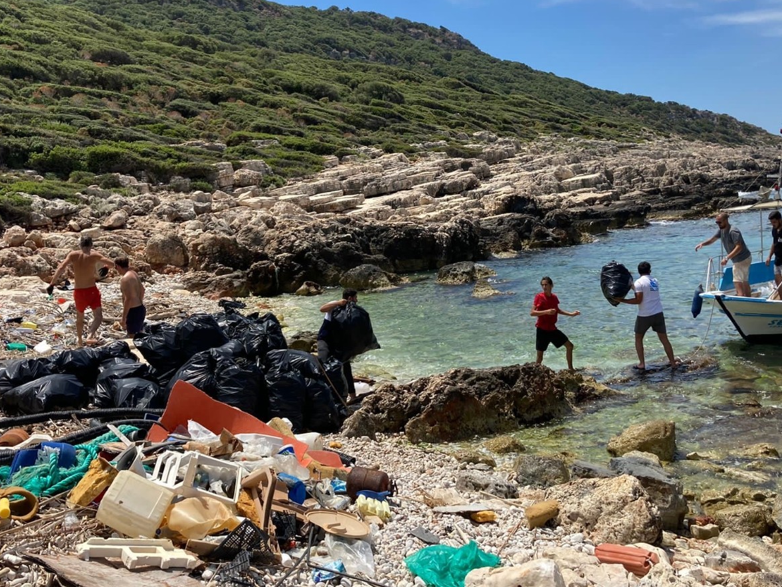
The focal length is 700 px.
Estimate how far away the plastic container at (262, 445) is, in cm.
557.0
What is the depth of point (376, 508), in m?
5.047
